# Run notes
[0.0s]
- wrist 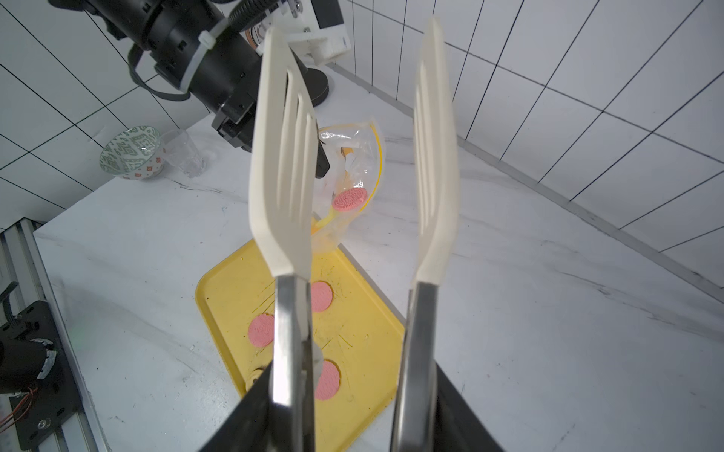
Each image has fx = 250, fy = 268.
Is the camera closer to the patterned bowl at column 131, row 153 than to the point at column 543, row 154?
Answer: nope
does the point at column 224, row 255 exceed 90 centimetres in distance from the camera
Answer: nope
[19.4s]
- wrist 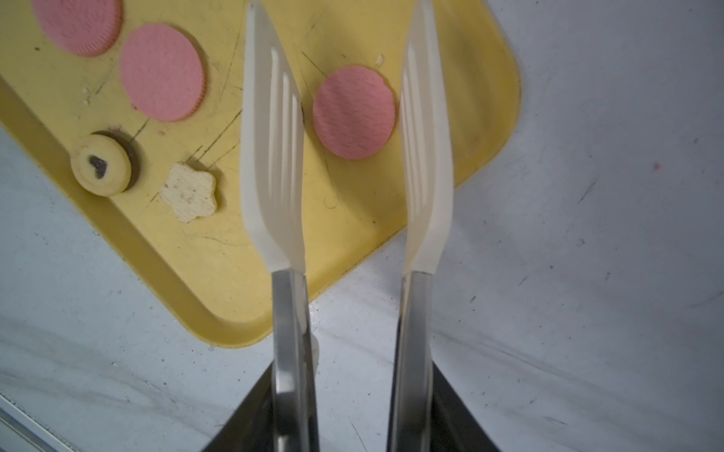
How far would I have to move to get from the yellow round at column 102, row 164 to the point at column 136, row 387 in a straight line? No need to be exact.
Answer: 14 centimetres
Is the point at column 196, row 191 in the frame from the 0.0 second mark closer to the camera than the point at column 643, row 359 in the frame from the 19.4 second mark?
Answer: nope
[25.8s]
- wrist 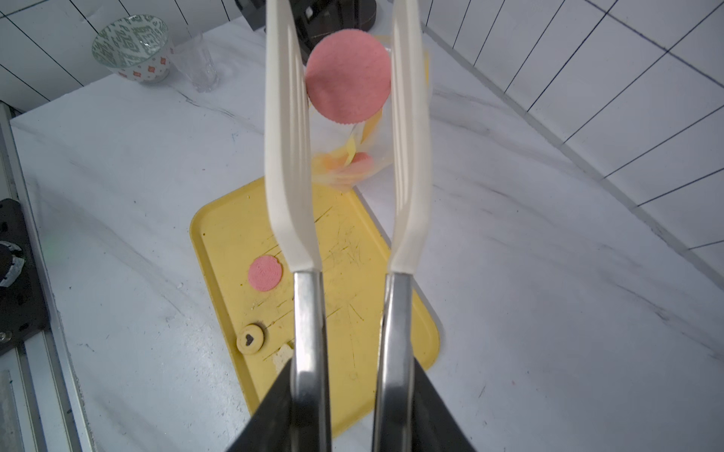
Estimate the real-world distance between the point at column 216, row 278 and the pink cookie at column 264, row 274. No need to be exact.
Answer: 6 centimetres
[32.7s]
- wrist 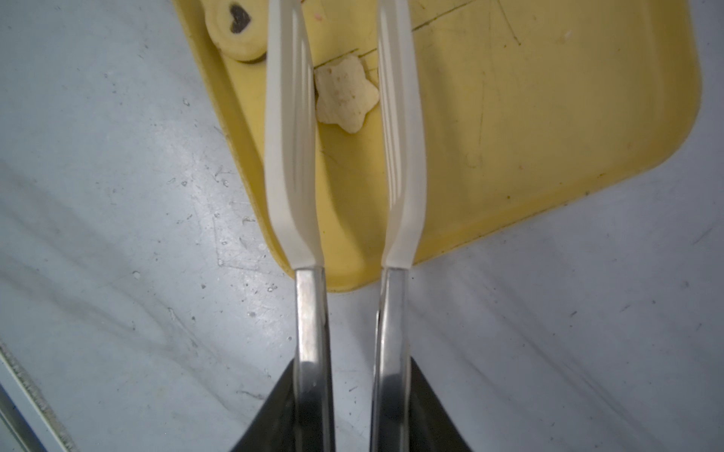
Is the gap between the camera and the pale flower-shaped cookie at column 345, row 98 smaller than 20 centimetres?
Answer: yep
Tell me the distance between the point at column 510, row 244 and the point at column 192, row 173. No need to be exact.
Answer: 17 centimetres
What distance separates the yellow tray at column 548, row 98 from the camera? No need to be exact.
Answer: 13 centimetres
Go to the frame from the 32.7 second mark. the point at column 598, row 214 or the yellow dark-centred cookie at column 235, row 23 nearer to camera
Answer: the yellow dark-centred cookie at column 235, row 23
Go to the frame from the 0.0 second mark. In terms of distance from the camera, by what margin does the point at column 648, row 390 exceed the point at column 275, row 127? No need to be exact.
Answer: 22 centimetres
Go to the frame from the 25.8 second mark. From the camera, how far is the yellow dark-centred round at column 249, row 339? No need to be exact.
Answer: 29 centimetres
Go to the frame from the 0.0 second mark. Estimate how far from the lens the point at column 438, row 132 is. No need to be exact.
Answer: 8 centimetres
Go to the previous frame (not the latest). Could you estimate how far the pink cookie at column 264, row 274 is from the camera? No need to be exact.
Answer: 32 centimetres
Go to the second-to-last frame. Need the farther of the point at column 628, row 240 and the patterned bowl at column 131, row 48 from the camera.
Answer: the patterned bowl at column 131, row 48
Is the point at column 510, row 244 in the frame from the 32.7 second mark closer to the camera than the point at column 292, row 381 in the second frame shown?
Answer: nope
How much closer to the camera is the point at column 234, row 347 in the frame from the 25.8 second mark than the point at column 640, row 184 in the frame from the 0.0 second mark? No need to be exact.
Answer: 7 centimetres
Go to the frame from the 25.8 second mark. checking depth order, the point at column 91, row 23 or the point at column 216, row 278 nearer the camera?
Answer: the point at column 216, row 278
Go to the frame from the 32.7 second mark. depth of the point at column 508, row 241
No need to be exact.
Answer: 14 centimetres
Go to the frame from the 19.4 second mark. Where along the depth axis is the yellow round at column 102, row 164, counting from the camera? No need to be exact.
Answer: 14 centimetres
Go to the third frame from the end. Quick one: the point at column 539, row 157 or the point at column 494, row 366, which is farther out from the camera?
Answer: the point at column 494, row 366
